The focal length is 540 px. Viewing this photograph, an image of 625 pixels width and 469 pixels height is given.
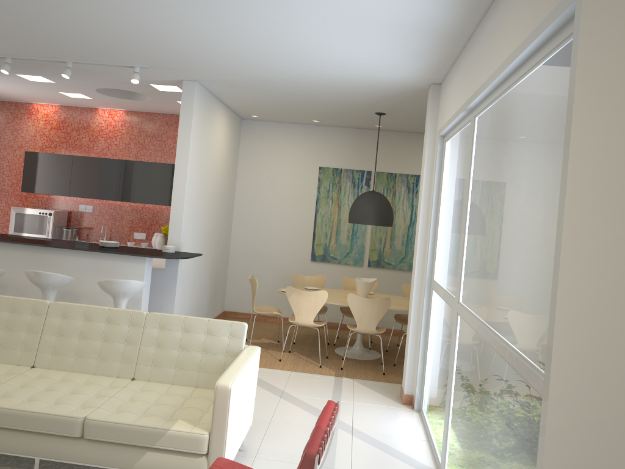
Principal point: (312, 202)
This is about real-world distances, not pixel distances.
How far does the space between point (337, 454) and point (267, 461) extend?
569 mm

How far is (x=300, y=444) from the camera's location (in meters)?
4.19

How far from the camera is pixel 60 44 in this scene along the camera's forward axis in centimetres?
522

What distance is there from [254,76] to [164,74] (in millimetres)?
1086

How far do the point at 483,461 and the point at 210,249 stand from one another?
5.29 meters

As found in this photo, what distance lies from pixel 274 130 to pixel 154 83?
2439 millimetres

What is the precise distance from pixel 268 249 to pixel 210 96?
110 inches

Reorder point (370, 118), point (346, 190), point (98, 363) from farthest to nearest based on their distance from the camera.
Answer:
point (346, 190) > point (370, 118) > point (98, 363)

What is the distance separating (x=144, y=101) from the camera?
7975 millimetres

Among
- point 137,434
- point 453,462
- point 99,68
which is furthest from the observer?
point 99,68

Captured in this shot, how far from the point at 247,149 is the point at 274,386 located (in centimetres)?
427

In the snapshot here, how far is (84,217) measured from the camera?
8908mm

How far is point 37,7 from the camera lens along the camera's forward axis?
13.8ft

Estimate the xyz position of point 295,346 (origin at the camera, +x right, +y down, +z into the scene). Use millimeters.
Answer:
(-224, 1922, 7218)

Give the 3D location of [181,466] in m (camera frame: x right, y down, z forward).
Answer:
(-0.78, 1.57, 3.22)

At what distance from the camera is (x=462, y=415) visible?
3396 mm

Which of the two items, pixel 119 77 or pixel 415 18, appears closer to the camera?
pixel 415 18

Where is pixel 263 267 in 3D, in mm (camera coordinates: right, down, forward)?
(-776, 1042, 8637)

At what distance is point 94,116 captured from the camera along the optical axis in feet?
29.3

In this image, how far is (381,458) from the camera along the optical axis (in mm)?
4090

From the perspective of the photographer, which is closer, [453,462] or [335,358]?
[453,462]

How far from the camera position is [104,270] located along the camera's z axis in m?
5.64

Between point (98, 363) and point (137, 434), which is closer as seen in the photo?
point (137, 434)
